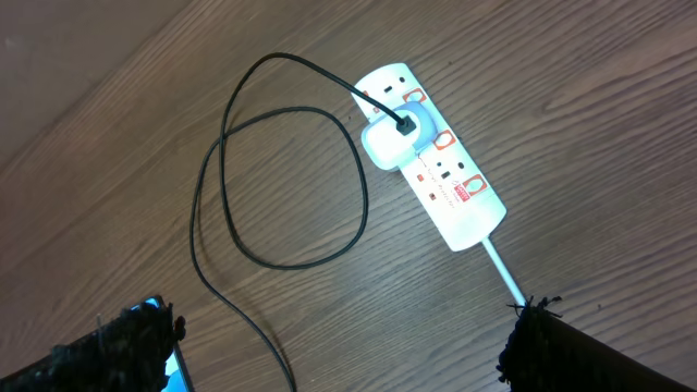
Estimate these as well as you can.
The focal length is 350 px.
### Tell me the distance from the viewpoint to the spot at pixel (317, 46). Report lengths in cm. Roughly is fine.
43 cm.

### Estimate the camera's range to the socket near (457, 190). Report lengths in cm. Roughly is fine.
34 cm.

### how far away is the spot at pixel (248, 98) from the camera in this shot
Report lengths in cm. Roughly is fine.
45 cm.

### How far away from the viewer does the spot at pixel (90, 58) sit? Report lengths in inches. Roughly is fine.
20 in.

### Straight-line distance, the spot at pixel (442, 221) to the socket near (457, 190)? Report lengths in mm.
34 mm.

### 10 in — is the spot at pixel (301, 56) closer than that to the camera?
Nope.

